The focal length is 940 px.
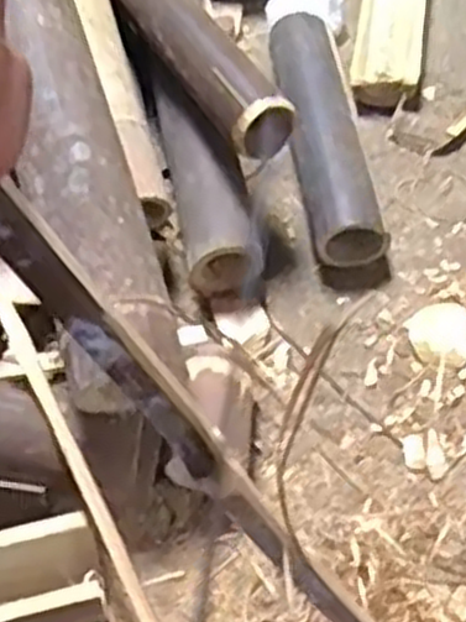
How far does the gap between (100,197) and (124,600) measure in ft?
0.97

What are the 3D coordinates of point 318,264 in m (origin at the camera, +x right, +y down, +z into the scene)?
(0.074, -0.041, 0.822)

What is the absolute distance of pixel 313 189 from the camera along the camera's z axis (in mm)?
823

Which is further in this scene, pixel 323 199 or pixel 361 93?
pixel 361 93

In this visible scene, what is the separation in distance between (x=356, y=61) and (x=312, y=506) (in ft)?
1.52

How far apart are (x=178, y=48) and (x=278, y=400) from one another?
1.036 ft

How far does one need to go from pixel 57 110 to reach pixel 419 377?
0.35 metres

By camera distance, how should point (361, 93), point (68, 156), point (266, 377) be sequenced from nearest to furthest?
point (68, 156), point (266, 377), point (361, 93)

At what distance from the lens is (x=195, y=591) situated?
68.4 cm

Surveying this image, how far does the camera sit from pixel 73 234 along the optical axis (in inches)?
26.73

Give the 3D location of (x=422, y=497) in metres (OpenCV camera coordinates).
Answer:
(0.144, 0.142, 0.711)

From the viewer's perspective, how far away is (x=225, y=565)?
694 mm

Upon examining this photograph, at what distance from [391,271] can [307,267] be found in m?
0.07

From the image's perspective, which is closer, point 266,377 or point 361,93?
point 266,377

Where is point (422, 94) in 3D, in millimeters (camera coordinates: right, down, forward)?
(183, -209, 920)

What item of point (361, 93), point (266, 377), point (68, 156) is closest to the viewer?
point (68, 156)

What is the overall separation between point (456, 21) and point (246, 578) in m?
0.61

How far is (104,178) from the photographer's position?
697 millimetres

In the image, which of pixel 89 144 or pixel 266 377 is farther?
pixel 266 377

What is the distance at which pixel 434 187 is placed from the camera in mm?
872

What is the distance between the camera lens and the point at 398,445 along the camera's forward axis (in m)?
0.74

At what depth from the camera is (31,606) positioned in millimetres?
631

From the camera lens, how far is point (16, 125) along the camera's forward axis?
21.9 cm
